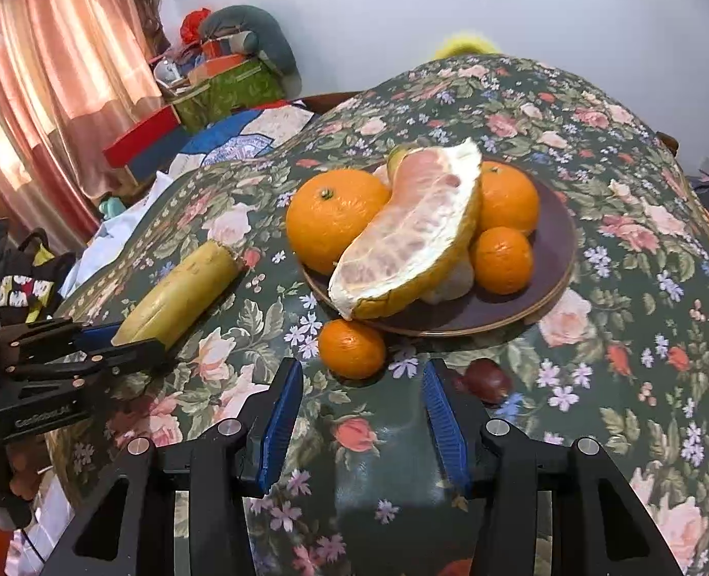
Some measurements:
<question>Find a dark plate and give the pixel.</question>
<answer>(559, 279)</answer>
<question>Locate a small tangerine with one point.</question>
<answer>(351, 348)</answer>
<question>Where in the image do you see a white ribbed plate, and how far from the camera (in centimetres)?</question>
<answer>White ribbed plate not found.</answer>
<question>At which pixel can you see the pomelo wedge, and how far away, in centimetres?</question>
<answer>(411, 243), 13.4 centimeters</answer>
